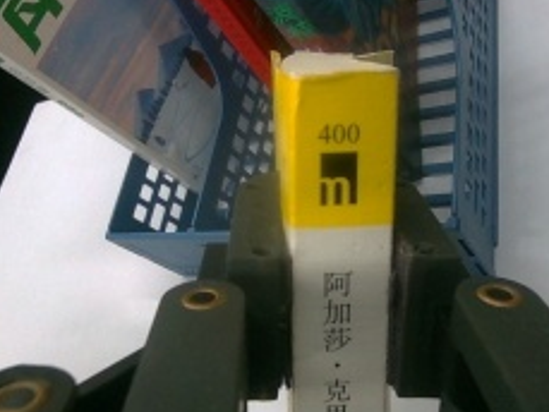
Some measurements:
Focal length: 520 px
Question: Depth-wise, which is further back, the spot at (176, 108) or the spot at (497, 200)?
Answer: spot at (176, 108)

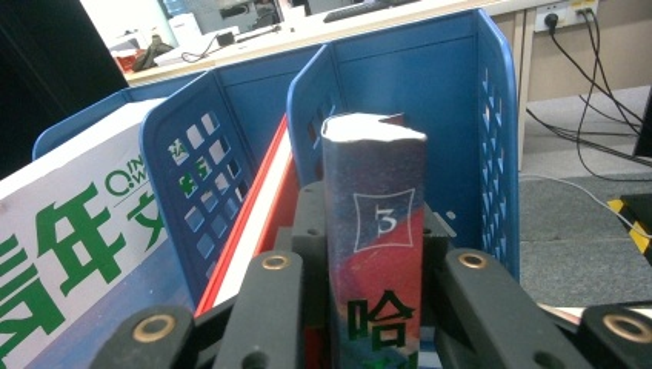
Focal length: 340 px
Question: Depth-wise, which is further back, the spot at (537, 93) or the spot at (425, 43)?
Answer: spot at (537, 93)

